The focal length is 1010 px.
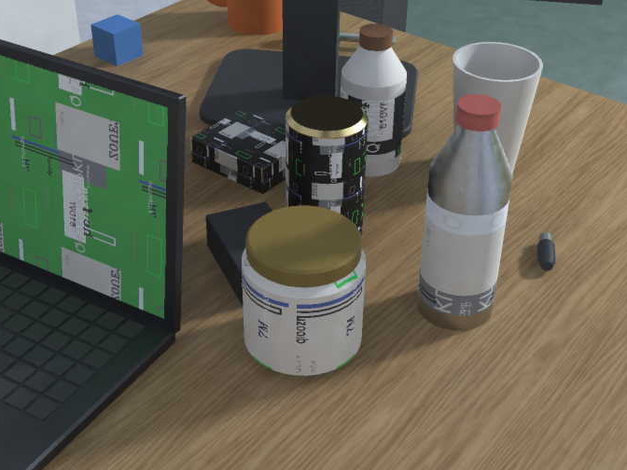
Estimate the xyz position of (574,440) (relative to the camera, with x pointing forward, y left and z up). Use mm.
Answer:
(683, -178, -141)

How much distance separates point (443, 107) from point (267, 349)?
44.4 cm

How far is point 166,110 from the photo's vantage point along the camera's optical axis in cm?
67.2

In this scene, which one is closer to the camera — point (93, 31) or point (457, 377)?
point (457, 377)

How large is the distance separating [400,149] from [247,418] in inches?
14.19

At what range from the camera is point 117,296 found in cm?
76.7

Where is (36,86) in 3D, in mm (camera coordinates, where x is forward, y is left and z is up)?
(723, 198, 107)

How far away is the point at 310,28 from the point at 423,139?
159mm

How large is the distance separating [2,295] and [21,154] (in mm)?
112

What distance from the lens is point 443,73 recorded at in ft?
3.719

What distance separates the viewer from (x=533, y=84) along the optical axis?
0.887 metres

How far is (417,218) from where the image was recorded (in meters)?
0.898

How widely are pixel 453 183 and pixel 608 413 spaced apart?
0.642 ft

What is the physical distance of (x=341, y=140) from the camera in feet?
2.563

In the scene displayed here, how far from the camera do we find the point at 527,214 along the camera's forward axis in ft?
2.969

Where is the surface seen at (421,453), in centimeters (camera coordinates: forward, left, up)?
(67.3, -7.2, -14.7)

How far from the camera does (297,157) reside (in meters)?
0.799

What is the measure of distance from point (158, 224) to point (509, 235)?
0.326 metres

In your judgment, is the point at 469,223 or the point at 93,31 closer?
the point at 469,223

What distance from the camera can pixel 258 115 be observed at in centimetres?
102.7
